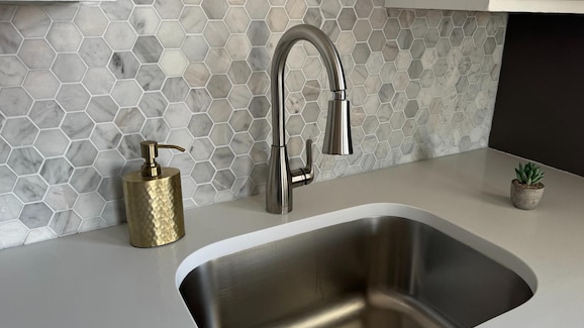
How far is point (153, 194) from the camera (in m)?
0.88
